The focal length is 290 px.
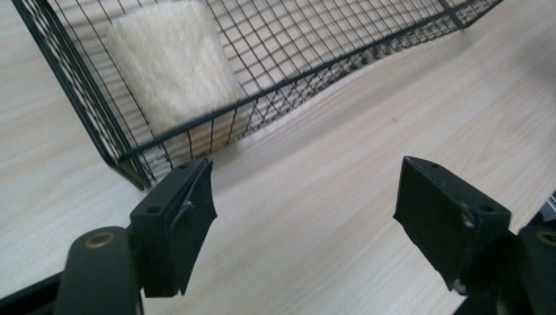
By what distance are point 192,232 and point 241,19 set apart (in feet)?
0.721

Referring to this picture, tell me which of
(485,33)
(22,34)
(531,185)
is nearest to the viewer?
(22,34)

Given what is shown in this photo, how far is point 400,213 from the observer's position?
0.320 ft

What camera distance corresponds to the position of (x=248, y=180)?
0.212m

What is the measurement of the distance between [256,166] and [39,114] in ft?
0.485

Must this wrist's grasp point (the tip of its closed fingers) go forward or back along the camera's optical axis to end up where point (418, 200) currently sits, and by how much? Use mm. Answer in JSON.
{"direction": "back", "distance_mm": 27}

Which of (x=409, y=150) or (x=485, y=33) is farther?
(x=485, y=33)

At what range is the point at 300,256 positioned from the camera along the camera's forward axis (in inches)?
8.13

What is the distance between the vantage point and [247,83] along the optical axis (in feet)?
0.761

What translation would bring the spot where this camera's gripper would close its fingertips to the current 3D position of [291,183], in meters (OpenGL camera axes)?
(0.001, -0.012, -0.106)

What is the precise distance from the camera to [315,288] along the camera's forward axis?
20.4 cm

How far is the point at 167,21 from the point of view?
154 mm

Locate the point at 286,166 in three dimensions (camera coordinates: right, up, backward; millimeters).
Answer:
(6, -6, -223)

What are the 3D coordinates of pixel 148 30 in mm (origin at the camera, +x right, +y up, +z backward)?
(-70, 68, -152)

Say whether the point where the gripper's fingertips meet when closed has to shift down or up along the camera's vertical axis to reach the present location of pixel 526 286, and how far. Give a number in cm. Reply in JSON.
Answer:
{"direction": "down", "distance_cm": 1.7}

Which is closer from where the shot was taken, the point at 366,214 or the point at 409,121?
the point at 366,214

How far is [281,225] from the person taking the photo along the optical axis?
209 mm

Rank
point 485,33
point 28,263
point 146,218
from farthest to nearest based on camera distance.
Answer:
1. point 485,33
2. point 28,263
3. point 146,218

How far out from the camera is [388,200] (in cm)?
23.8

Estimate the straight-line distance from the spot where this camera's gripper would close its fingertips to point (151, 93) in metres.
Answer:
0.096

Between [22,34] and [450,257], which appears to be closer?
[450,257]

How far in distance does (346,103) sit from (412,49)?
0.108m

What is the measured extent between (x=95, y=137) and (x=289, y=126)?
143 millimetres

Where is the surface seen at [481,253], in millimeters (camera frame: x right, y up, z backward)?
(48, -23, -67)

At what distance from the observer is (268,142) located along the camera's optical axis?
22.4 cm

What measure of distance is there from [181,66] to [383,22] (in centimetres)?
23.0

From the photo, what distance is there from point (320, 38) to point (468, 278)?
240 millimetres
